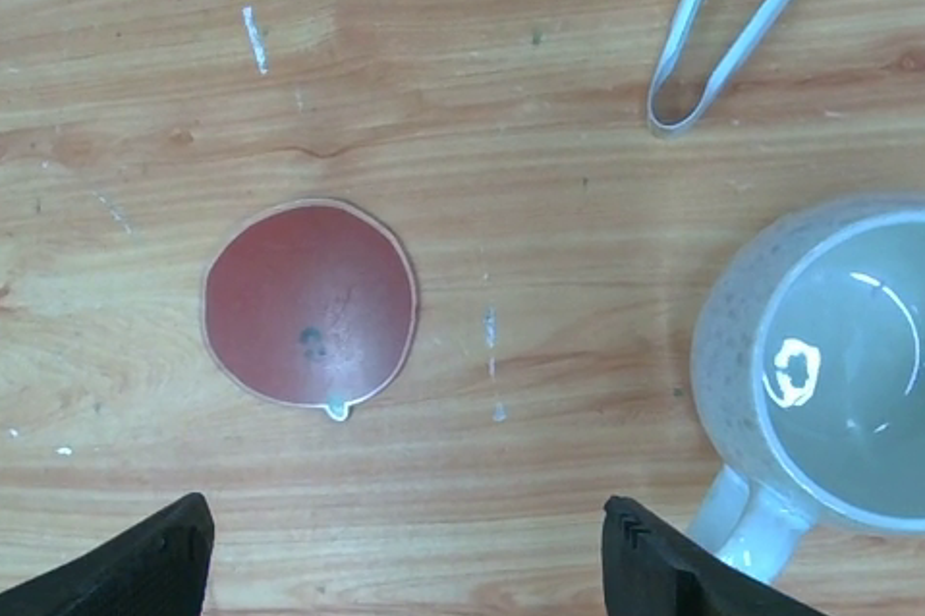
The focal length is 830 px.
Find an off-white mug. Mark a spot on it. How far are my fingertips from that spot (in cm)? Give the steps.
Where the fingertips would meet: pixel (409, 516), depth ≈ 14.9 cm
Off-white mug: pixel (896, 354), depth ≈ 27.7 cm
Ahead = object depth − fingertip depth = 27.7 − 14.9 = 12.8 cm
Right of the fingertips ≈ 15.8 cm
Down from the fingertips ≈ -3.7 cm
Distance = √(ahead² + right² + down²) = √(12.8² + 15.8² + (-3.7)²) = 20.7 cm
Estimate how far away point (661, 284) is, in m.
0.29
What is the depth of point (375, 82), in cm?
30.8
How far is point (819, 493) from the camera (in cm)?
20.4
